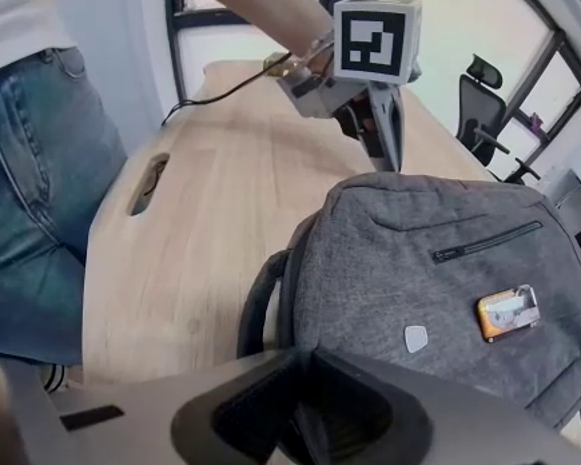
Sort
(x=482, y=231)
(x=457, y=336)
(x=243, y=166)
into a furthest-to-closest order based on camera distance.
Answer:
(x=243, y=166), (x=482, y=231), (x=457, y=336)

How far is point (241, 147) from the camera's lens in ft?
0.964

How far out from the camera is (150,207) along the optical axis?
0.218 meters

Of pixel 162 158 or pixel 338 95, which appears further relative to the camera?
pixel 162 158

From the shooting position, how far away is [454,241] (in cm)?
16.1

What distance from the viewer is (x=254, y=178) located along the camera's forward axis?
0.257 metres

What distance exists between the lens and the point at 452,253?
155 millimetres

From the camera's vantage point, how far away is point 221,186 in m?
0.244

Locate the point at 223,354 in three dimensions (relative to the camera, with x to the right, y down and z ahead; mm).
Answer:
(-55, 95, 141)

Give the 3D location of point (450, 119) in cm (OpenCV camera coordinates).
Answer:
(125.8, -94.8, 124.6)

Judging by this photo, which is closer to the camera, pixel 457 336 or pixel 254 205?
pixel 457 336

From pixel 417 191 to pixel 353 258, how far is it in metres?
0.129

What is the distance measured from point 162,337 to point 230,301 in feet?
0.219

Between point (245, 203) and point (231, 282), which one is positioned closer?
point (231, 282)

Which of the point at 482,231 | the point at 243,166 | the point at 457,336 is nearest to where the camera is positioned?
the point at 457,336

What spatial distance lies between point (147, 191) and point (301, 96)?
0.727 feet

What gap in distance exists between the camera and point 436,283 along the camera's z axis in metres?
0.141

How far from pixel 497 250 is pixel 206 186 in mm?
335

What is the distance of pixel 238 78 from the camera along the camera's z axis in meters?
0.495

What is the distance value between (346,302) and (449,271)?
10.3 centimetres

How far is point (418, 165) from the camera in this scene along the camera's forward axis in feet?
1.077

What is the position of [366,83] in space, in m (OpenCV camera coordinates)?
(0.063, -0.131, 0.149)

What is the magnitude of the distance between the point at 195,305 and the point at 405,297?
174mm
